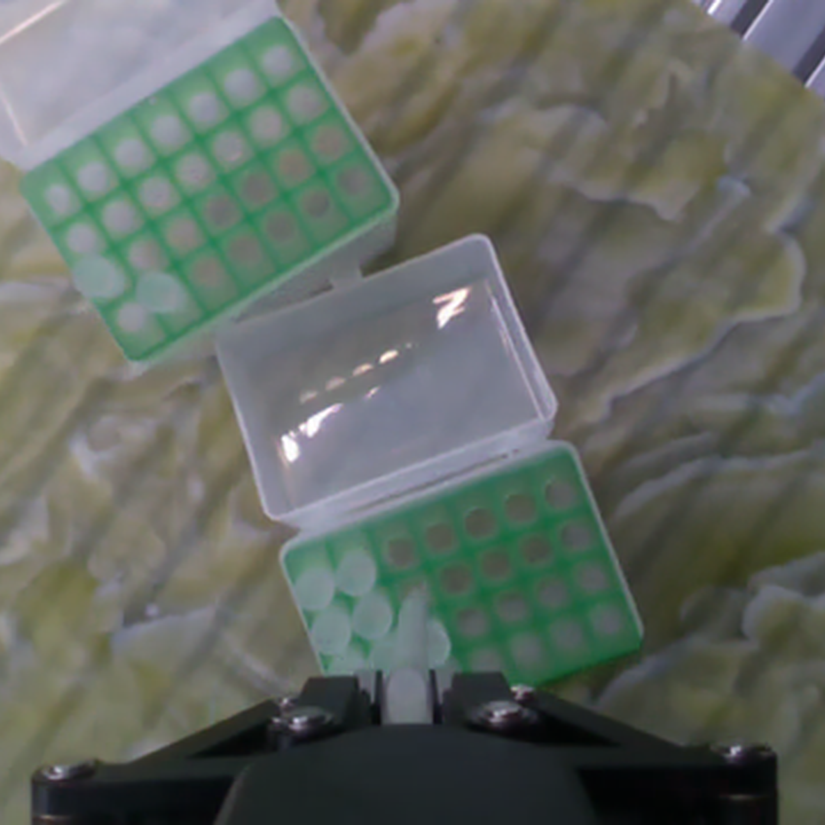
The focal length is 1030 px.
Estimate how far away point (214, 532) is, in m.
0.538
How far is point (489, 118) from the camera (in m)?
0.529
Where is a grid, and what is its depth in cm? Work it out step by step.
Position in the image: (221, 186)
Endpoints: (73, 281), (342, 110)
Size in pixels = √((342 − 73)² + (281 − 110)²) = 319 px
Physical size ≈ 12.2 cm
Depth = focal length × physical size ÷ size in pixels = 1030 × 12.2 ÷ 319 = 39.4 cm
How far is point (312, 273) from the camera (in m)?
0.418
